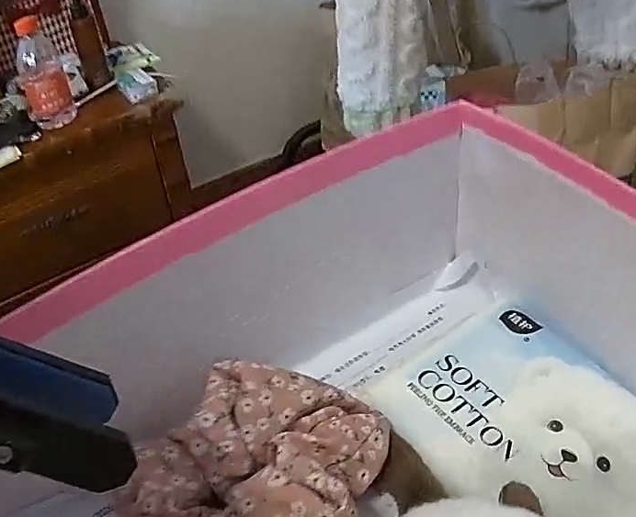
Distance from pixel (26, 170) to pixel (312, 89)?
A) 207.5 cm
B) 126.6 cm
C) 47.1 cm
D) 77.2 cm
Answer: D)
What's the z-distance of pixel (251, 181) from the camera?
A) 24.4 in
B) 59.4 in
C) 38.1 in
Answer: B)
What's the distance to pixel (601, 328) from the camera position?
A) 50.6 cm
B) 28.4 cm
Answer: B)
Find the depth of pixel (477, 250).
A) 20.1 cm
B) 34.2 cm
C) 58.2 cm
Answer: B)
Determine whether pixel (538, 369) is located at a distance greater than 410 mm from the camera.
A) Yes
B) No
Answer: B)
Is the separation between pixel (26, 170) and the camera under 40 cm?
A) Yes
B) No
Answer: B)
